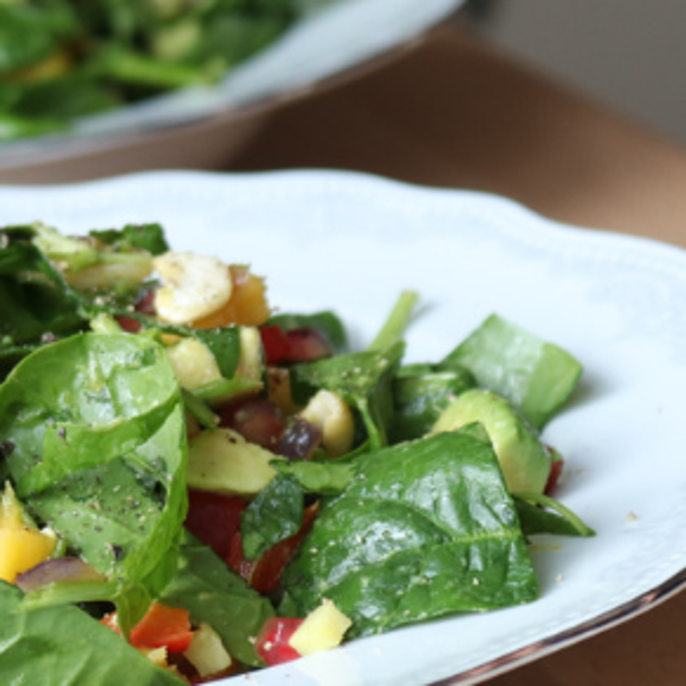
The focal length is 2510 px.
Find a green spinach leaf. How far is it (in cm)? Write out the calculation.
Location: (416, 538)
Endpoints: (284, 583), (512, 508)
Size in pixels = sqrt((512 - 284)**2 + (583 - 508)**2) = 240 px
True size ~ 3.7 cm
Distance = focal length * true size / size in pixels = 2510 * 3.7 / 240 = 38.7 cm
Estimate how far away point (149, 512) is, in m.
0.387
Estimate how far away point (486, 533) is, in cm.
37.7
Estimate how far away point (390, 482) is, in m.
0.394
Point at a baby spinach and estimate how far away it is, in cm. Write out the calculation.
Location: (102, 453)
Endpoints: (67, 338), (149, 602)
Size in pixels = sqrt((149 - 67)**2 + (602 - 338)**2) = 276 px
True size ~ 4.3 cm
Distance = focal length * true size / size in pixels = 2510 * 4.3 / 276 = 39.1 cm
